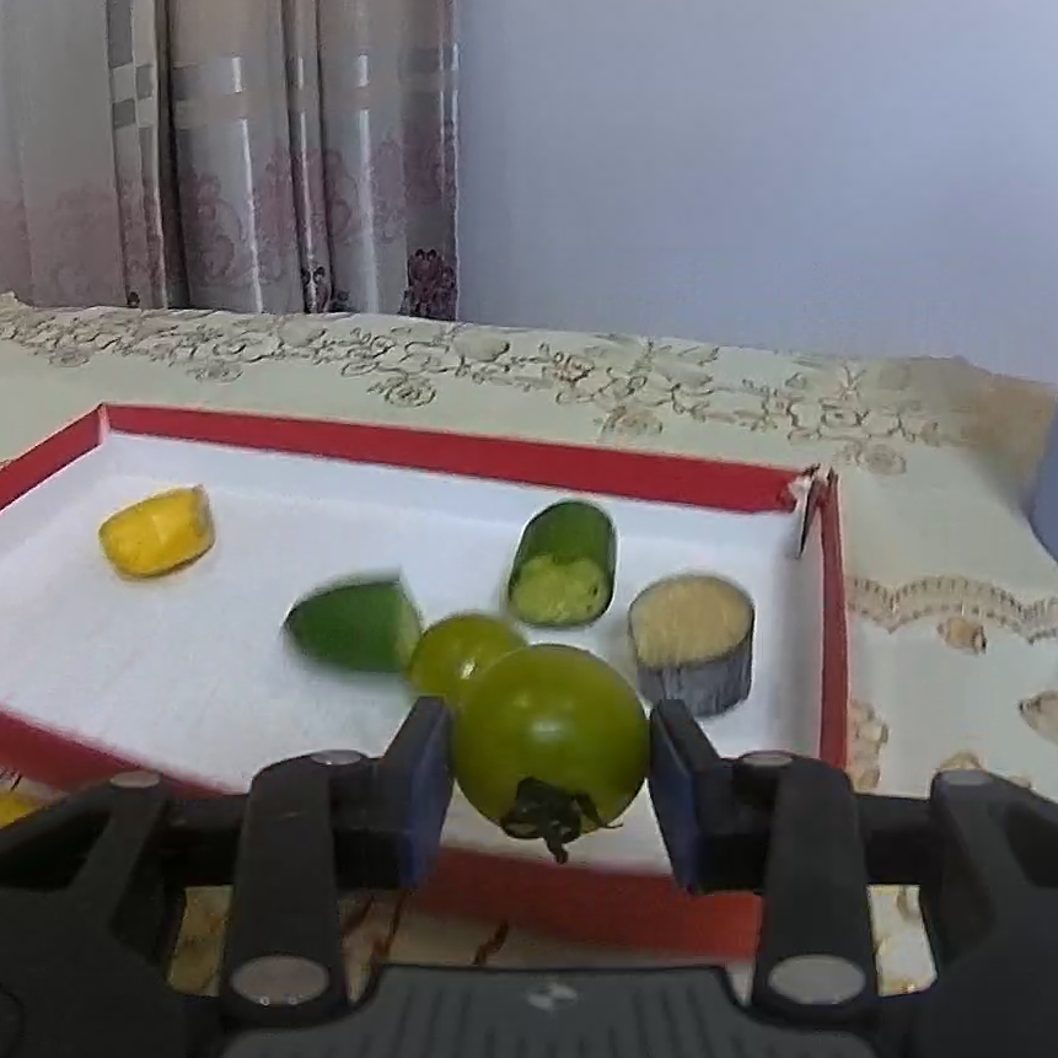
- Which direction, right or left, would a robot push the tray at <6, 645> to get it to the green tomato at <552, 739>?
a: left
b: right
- b: right
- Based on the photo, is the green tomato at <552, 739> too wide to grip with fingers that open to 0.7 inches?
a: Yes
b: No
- a: Yes
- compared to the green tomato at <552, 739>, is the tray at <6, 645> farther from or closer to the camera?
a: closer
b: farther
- b: farther
